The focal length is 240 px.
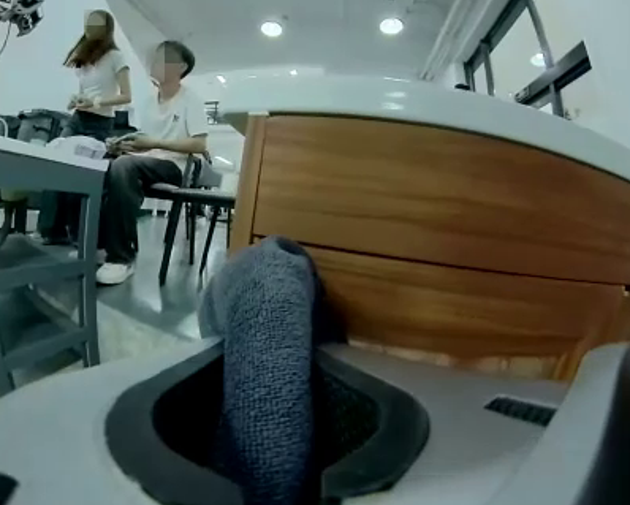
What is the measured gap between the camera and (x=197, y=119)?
0.990 metres

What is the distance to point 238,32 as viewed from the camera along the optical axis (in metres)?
3.973

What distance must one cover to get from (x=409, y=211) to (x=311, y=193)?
0.170ft

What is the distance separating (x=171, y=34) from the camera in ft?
12.200

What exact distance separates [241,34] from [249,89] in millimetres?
6545

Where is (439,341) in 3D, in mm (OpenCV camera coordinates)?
(72, 51, 134)

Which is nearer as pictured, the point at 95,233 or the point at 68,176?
the point at 68,176

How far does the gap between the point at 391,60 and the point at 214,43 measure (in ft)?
14.668

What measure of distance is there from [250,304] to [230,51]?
23.402 ft

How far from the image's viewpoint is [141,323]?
0.605 m

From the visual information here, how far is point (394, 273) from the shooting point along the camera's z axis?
12.8 centimetres

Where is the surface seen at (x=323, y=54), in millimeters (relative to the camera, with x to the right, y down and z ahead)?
(432, -4719, 4678)

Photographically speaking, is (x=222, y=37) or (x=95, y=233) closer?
(x=95, y=233)

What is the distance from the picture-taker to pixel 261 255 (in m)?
0.094

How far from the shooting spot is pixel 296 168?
0.123 m

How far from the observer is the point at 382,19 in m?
3.663

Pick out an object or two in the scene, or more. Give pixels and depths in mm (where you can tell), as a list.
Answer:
- brown cabinet doors [451, 243]: 123 mm
- cloth [266, 371]
- grey table [32, 243]
